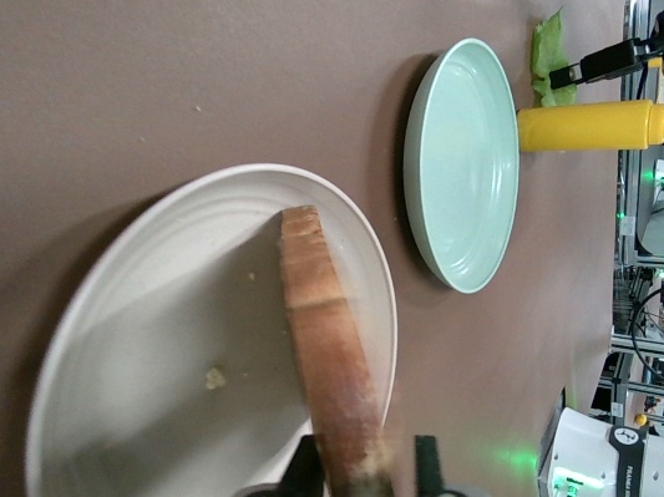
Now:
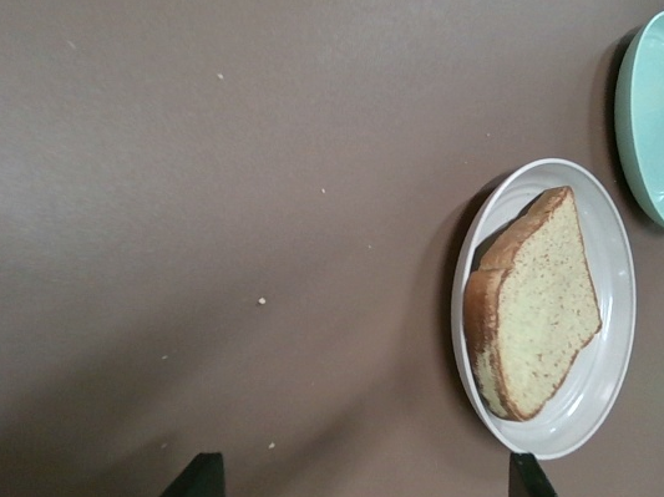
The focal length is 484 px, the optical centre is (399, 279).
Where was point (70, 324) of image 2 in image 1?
out of view
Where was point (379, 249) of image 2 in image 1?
out of view
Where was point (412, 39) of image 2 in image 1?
out of view
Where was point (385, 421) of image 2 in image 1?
out of view
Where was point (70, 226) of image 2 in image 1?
out of view
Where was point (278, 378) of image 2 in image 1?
out of view
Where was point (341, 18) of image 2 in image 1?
out of view
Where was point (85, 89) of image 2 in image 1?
out of view
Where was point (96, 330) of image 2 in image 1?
out of view
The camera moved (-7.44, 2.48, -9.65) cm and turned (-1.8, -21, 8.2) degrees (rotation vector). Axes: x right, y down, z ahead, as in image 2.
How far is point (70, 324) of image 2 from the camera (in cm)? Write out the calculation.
Match in image 1: out of view, so can't triangulate
Estimated depth ≈ 17.2 cm
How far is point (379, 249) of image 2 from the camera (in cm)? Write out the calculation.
Match in image 1: out of view, so can't triangulate
Estimated depth ≈ 25.9 cm
